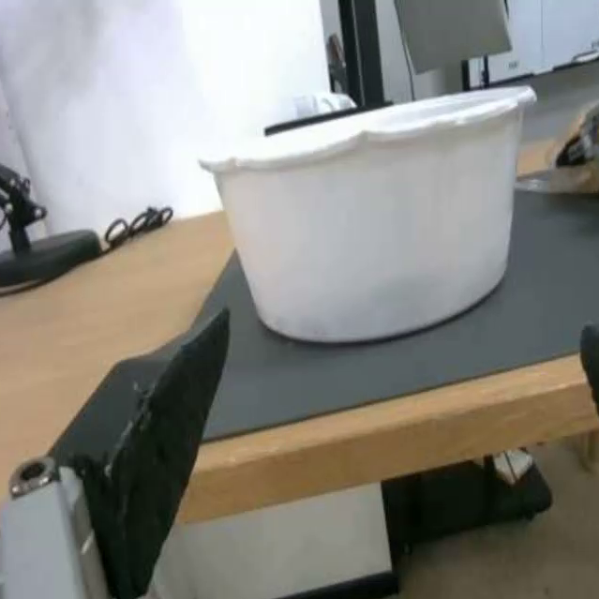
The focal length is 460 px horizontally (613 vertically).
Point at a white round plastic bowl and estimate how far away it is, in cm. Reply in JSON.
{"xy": [369, 218], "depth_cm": 26.6}
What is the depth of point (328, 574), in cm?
110.9
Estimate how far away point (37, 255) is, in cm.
64.1
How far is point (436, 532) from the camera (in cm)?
117.0
